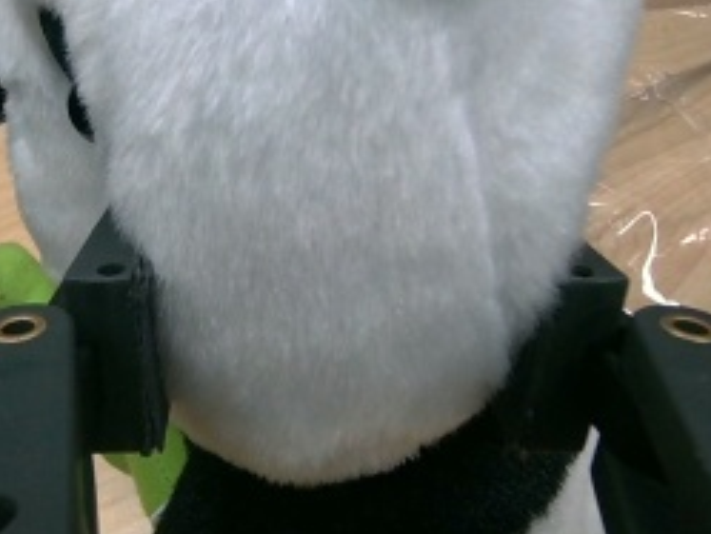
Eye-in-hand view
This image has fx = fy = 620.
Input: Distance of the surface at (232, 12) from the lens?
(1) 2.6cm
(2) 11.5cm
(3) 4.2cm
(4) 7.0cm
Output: (4) 7.0cm
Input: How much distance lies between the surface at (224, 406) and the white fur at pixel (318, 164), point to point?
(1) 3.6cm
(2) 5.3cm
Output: (1) 3.6cm
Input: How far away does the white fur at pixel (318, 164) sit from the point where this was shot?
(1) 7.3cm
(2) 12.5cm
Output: (1) 7.3cm
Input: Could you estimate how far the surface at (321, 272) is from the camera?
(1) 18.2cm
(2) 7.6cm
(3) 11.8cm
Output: (2) 7.6cm
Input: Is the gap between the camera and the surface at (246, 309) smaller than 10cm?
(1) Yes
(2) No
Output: (1) Yes
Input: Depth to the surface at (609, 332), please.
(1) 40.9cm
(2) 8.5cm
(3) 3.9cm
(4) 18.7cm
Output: (2) 8.5cm
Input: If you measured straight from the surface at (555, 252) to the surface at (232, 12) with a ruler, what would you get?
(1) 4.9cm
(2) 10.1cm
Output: (1) 4.9cm
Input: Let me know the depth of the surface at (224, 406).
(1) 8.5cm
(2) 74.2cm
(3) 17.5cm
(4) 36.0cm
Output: (1) 8.5cm
